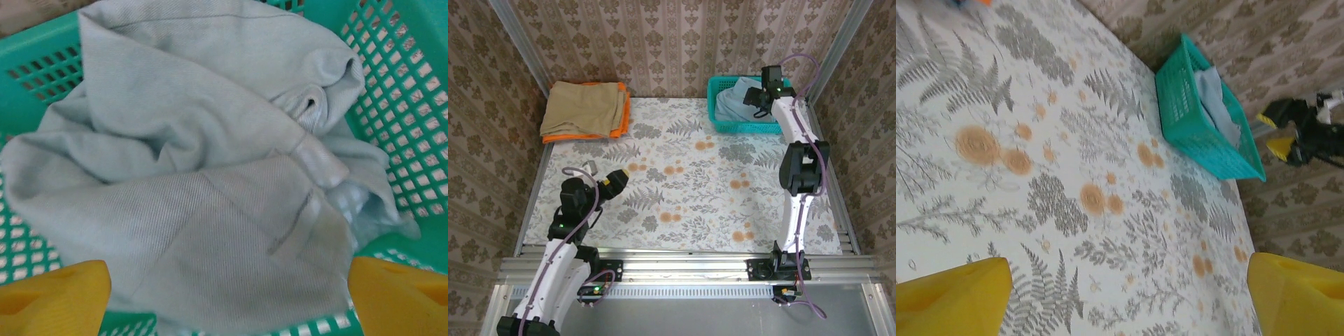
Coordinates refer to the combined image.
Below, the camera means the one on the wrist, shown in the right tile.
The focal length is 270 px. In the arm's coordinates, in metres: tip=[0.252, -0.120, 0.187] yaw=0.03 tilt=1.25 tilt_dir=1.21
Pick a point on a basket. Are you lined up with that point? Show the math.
Basket: pixel (1197, 119)
Spot straight below the gripper: (942, 315)
Gap right in the image ≈ 0.277 m
Gap up in the image ≈ 0.329 m
Image right, in the arm's axes = (cos(yaw), sin(yaw)) = (cos(0.03), sin(0.03)) = (1.000, 0.030)
Image up, in the arm's axes = (-sin(yaw), cos(yaw)) = (-0.030, 1.000)
Move = gap right · image right + gap up · image up = 0.277 · (1.000, 0.030) + 0.329 · (-0.030, 1.000) = (0.267, 0.337) m
Target = tip + move = (0.252, -0.120) + (0.267, 0.337) = (0.519, 0.217) m
Distance to move = √(0.267² + 0.337²) = 0.430 m
Lined up (within 0.02 m)? 0.430 ≥ 0.02, so no
